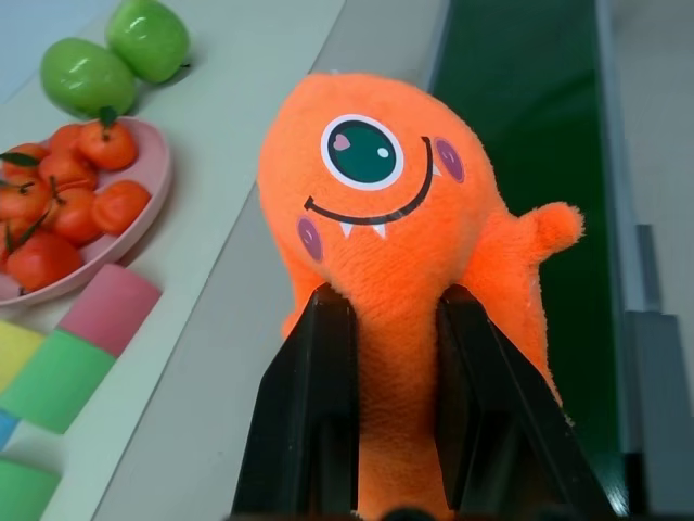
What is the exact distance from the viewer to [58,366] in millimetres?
249

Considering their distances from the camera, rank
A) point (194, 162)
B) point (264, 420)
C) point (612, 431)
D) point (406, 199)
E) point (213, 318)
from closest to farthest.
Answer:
point (264, 420) → point (406, 199) → point (612, 431) → point (213, 318) → point (194, 162)

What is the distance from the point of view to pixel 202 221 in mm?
316

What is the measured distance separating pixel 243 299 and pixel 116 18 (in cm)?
32.9

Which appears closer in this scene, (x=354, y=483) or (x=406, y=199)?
(x=354, y=483)

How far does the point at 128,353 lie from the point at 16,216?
162mm

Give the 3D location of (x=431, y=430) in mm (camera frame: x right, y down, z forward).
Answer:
(16, 32, 82)

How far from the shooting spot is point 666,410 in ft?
0.371

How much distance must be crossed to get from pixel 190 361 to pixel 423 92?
0.684 ft

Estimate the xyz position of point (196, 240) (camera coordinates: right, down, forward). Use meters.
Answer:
(-0.107, -0.016, 0.307)

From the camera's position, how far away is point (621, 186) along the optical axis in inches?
5.95

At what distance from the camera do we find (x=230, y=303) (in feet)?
0.880

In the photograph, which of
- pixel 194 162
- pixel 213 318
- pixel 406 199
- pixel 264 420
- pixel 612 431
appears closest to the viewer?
pixel 264 420

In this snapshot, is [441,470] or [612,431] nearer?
[441,470]

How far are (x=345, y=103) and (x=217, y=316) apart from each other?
19.8cm

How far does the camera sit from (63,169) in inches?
13.39

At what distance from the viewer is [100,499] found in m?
0.217

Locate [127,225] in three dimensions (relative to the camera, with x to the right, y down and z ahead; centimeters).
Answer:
(-15.3, -2.7, 30.0)

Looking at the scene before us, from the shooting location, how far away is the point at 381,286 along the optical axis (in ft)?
0.265

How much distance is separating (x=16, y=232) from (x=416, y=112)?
1.075ft

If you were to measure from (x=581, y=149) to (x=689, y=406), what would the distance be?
99mm

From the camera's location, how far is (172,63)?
0.422 meters
